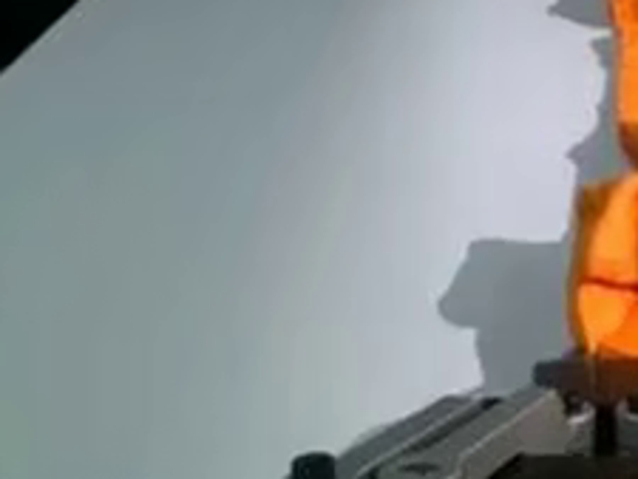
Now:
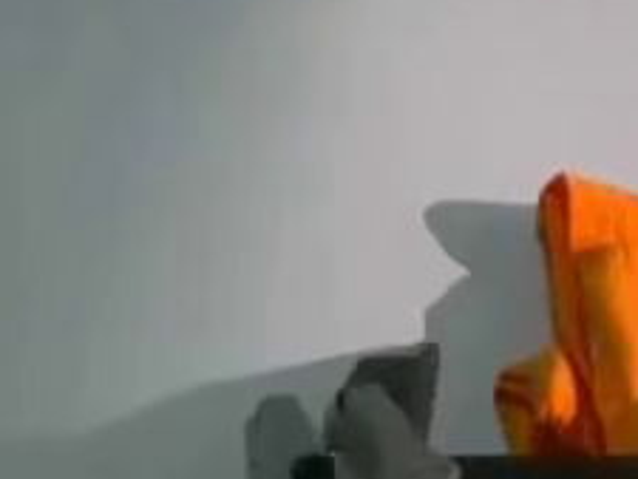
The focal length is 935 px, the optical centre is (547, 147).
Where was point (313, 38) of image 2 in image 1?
[407, 126]
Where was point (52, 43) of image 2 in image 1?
[168, 171]
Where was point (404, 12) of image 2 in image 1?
[492, 88]
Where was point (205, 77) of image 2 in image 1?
[308, 178]
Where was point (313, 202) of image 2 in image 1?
[417, 275]
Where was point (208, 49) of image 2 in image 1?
[309, 152]
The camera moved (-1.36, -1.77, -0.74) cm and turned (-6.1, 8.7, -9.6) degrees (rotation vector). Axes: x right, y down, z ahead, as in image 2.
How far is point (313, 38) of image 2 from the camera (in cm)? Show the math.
Same point in image 1: (407, 126)
Lens distortion: small
Without the rotation = (407, 126) rotated by (6.1, -8.7, 9.6) degrees = (270, -13)
Disparity in y = -13 - 38 = -51 px
Pixels from centre = -13 - 147 = -160 px
Depth = (focal length · move down - pixels from centre · move ahead) / disparity = (935 · (-1.77) - (-160) · (-0.74)) / (-51) = (-1654.95 - 118.4) / (-51) = -1773.35 / (-51) = 34.8 cm
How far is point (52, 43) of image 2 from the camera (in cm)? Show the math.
Same point in image 1: (168, 171)
Lens distortion: small
Without the rotation = (168, 171) rotated by (6.1, -8.7, 9.6) degrees = (-2, -12)
Disparity in y = -12 - 43 = -55 px
Pixels from centre = -12 - 147 = -159 px
Depth = (focal length · move down - pixels from centre · move ahead) / disparity = (935 · (-1.77) - (-159) · (-0.74)) / (-55) = (-1654.95 - 117.66) / (-55) = -1772.61 / (-55) = 32.2 cm
